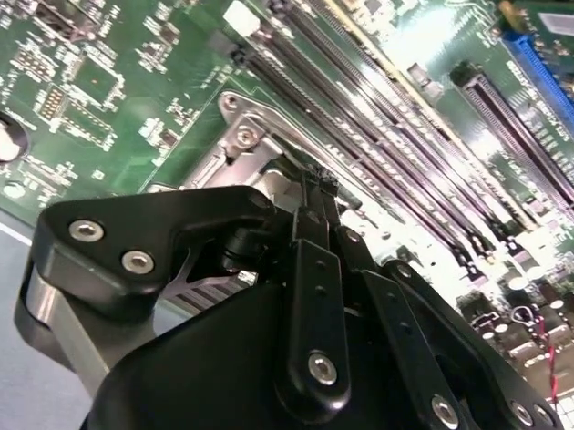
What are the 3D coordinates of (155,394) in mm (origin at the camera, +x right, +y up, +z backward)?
(-20, -27, -55)

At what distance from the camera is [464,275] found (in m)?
0.187

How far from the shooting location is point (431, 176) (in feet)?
0.511

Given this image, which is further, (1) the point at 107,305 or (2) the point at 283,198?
(2) the point at 283,198

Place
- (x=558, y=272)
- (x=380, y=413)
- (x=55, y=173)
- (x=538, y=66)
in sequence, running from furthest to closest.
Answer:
1. (x=558, y=272)
2. (x=55, y=173)
3. (x=538, y=66)
4. (x=380, y=413)

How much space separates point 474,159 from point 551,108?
0.033m

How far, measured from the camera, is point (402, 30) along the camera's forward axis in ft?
0.417

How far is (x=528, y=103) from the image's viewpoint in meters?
0.139

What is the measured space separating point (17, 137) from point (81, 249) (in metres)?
0.119

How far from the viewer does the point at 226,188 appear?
11.2cm

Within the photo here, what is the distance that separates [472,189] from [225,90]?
0.113 meters

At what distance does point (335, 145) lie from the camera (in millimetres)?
149

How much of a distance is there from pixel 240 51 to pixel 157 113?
0.160 feet

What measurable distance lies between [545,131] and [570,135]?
0.43 inches

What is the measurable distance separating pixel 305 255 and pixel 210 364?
3.9 centimetres

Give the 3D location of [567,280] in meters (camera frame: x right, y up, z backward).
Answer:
(0.146, -0.034, -0.187)

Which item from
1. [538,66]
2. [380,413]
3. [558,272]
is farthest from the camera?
[558,272]

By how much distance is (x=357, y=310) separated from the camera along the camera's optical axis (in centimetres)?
9.5

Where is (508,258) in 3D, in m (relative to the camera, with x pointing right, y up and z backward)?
(0.098, -0.019, -0.159)

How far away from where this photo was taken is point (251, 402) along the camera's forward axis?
60 mm

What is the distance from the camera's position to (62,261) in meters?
0.067

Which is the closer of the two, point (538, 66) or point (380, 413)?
point (380, 413)

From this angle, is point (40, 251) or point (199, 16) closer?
point (40, 251)
